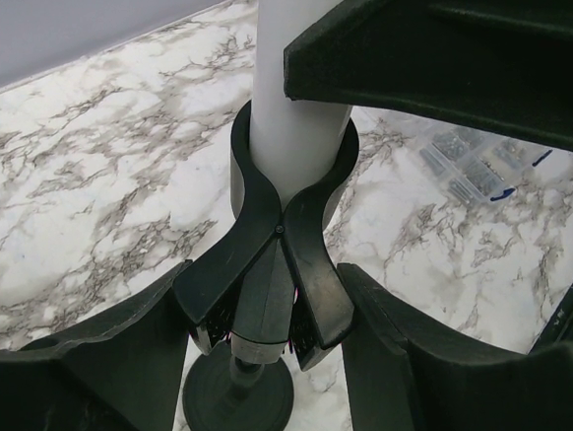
**What is the depth value of pixel x=62, y=291? Reply in plain English.**
The distance between the lens and pixel x=62, y=291 is 40.5 centimeters.

**Give me the depth of pixel x=489, y=270. Reply in plain English.**
Pixel x=489, y=270 is at a depth of 51.1 centimeters.

**How much more remote from the camera is pixel x=56, y=164 than the black clip seen at x=283, y=231? Reply in plain English.**
The extra depth of pixel x=56, y=164 over the black clip seen at x=283, y=231 is 35.8 centimeters.

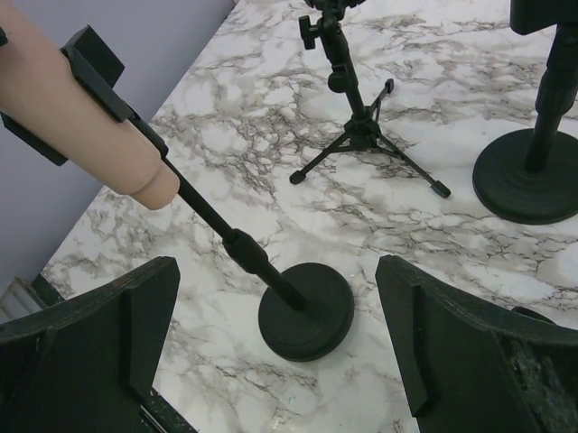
**What is the depth value of pixel x=325, y=286? Reply in plain English.**
The distance between the lens and pixel x=325, y=286 is 38.6 centimeters.

**Give me the depth of the stand seen at x=306, y=312. Reply in plain English.**
The stand seen at x=306, y=312 is at a depth of 37.9 centimeters.

**How much more remote from the camera is pixel x=297, y=42 than pixel x=524, y=111? Reply in plain English.**
The extra depth of pixel x=297, y=42 over pixel x=524, y=111 is 22.0 centimeters.

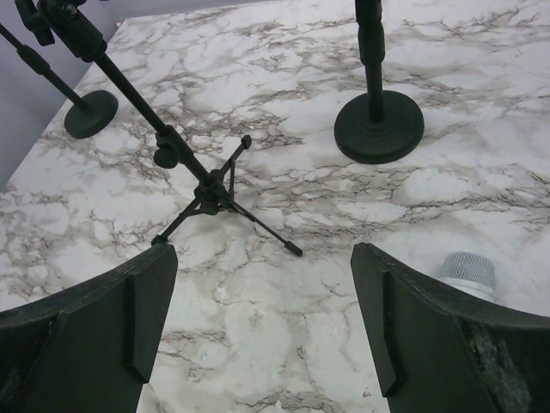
**What is the depth value of the silver-headed microphone seen at x=468, y=274? Reply in plain English.**
The distance between the lens and the silver-headed microphone seen at x=468, y=274 is 28.0 centimeters.

**Give me the depth of the tripod seen at x=210, y=194. Reply in plain English.**
The tripod seen at x=210, y=194 is at a depth of 38.0 centimeters.

**How much more remote from the camera is pixel x=449, y=261 than pixel x=479, y=304? Reply in plain English.**
The extra depth of pixel x=449, y=261 over pixel x=479, y=304 is 22.1 centimeters.

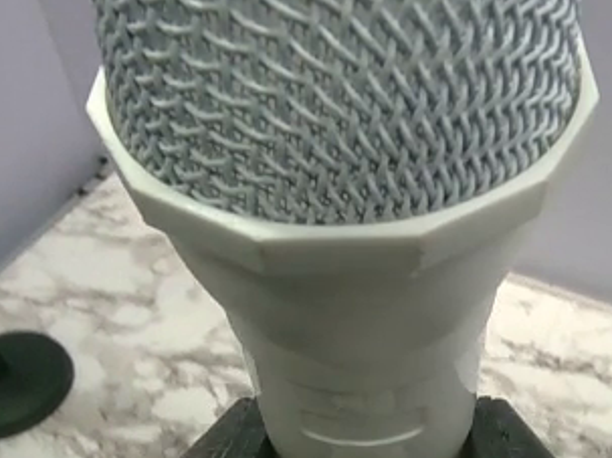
**What is the depth value of the microphone seen at x=344, y=210? Reply in plain English.**
The distance between the lens and the microphone seen at x=344, y=210 is 7.0 centimeters.

**Give me the depth of pixel x=27, y=91. Reply in plain English.**
Pixel x=27, y=91 is at a depth of 86.8 centimeters.

